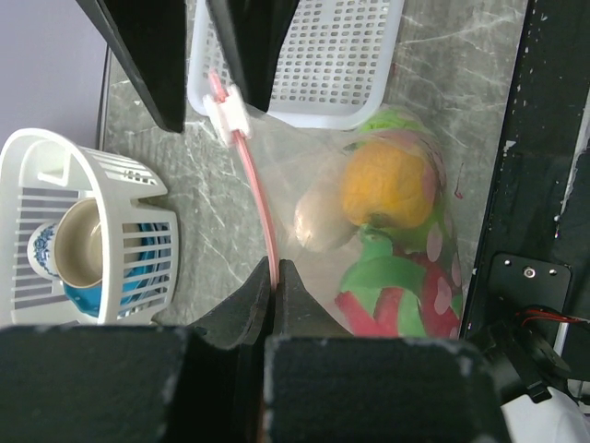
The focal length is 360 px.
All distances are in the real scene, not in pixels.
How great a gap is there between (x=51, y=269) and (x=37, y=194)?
0.466 ft

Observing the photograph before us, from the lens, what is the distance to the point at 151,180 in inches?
24.25

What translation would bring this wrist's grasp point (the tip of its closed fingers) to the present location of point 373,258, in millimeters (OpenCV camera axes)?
(50, 1, 48)

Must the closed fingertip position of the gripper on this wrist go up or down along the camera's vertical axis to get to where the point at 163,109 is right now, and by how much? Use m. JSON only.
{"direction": "up", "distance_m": 0.072}

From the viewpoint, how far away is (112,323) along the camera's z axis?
0.512 meters

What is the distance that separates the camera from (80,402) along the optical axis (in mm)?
30

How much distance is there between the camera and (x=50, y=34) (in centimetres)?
65.2

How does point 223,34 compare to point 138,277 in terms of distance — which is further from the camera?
point 138,277

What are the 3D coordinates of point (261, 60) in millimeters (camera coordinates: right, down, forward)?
(-12, -61, 134)

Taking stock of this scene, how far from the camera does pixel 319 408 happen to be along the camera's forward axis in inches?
1.16

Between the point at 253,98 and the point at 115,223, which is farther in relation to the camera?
the point at 115,223

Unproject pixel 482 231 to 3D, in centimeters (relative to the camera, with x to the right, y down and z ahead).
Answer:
(21.1, 0.8, 40.0)

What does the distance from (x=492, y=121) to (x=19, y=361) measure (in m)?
0.451

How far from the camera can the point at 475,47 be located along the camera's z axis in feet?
1.301

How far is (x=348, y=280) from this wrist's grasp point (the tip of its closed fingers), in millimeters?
56

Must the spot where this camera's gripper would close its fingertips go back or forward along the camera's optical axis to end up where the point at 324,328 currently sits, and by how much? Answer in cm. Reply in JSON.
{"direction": "back", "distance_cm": 7.0}

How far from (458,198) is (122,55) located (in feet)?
1.218

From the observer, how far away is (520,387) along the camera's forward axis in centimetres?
25.5

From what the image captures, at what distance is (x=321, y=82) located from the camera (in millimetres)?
490

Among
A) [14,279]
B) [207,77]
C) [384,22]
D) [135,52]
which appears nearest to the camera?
[135,52]

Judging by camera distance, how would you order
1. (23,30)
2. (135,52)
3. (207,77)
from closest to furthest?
(135,52) → (207,77) → (23,30)

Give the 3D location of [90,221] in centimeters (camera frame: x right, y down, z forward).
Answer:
(-34.7, -0.5, 61.2)

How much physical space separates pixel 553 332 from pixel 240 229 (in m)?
0.418

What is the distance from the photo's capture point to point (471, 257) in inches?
16.01

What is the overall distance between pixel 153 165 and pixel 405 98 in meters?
0.457

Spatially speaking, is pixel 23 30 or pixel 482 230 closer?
pixel 482 230

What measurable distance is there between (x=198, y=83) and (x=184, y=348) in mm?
484
